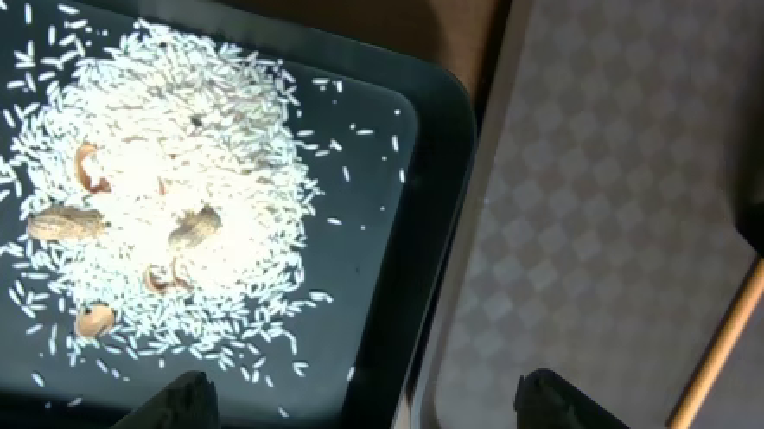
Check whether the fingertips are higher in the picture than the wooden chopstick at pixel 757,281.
no
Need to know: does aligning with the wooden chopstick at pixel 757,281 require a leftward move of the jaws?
no
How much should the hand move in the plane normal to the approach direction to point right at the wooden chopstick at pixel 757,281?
0.196 m right, 0.085 m down
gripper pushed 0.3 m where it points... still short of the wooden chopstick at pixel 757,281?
no
